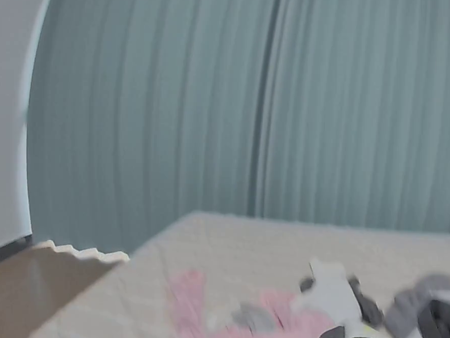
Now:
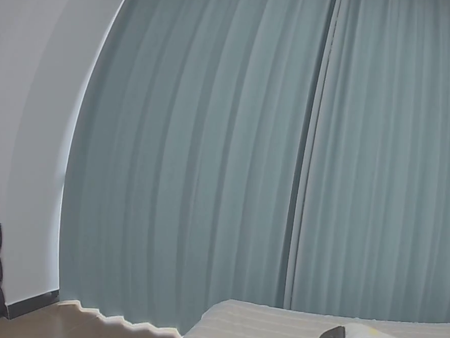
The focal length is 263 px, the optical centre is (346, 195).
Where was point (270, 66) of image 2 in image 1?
out of view
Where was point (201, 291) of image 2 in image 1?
[170, 212]
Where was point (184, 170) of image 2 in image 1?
[145, 86]
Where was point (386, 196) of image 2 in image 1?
[359, 102]
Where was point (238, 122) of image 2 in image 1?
[199, 30]
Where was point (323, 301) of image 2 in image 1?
[296, 214]
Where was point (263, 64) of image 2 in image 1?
out of view
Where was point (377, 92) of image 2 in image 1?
out of view
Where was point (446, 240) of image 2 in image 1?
[423, 151]
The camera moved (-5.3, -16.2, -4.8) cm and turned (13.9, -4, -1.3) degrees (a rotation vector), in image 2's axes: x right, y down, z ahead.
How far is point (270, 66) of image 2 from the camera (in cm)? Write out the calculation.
Match in image 1: out of view, so can't triangulate
Estimated depth ≈ 144.8 cm
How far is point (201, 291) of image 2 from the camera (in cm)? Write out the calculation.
Match in image 1: (170, 212)
Lens distortion: too large to triangulate
Estimated depth ≈ 134.5 cm
